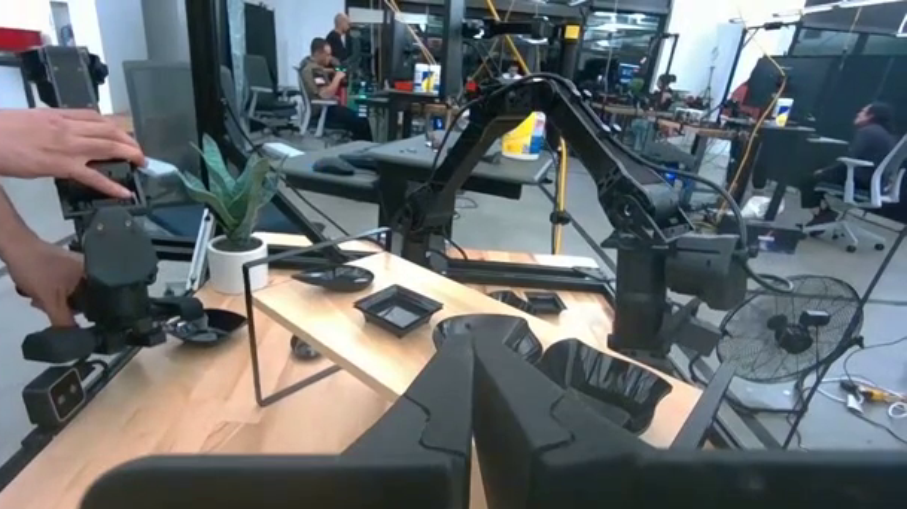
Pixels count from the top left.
> Based on this wrist cam shot, is the far-end plate at pixel (398, 310) left of where the TCP is now? (yes/no)
yes
> Along the gripper's forward direction, how far do the fingertips have left to the far-end plate at pixel (398, 310)?
roughly 32cm
